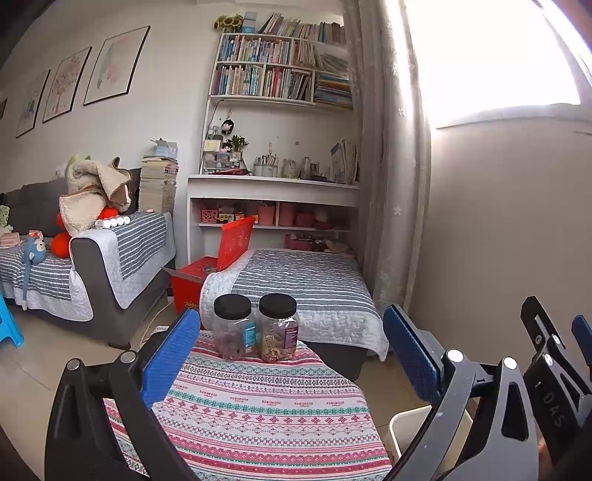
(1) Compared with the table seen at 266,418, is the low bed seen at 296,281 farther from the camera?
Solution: yes
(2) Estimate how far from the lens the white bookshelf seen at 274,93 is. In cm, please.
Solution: 120.5 cm
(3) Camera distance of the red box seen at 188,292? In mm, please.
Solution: 949 mm
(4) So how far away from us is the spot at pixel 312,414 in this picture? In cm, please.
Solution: 38.4 cm
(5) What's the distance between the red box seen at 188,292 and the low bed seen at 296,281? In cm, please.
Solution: 52.7 cm
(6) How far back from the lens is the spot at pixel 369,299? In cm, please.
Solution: 71.6 cm
